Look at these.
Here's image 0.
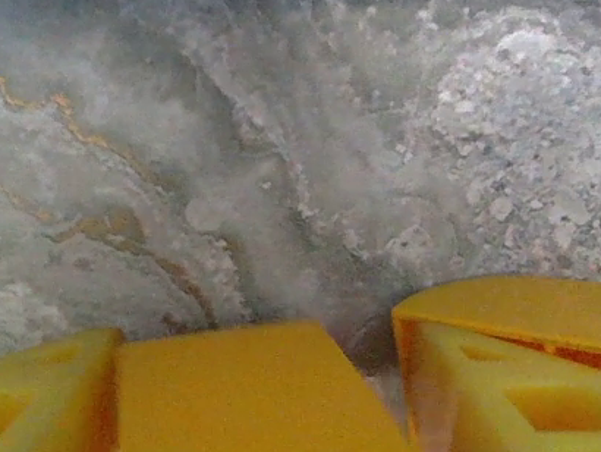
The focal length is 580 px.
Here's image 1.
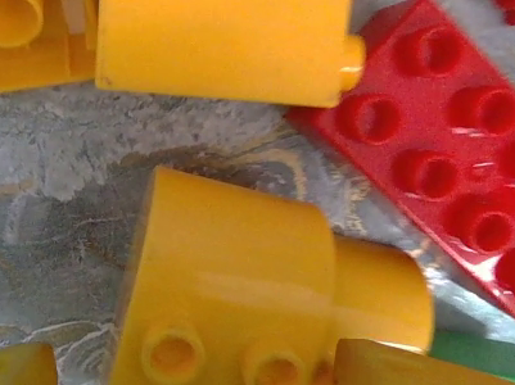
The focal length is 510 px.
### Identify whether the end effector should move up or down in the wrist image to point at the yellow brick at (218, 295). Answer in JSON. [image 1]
{"value": "up"}

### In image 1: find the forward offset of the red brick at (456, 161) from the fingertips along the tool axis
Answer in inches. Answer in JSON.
{"value_in": 0.7}

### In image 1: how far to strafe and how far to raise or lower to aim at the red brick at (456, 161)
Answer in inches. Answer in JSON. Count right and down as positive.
{"right_in": 1.9, "down_in": -1.4}

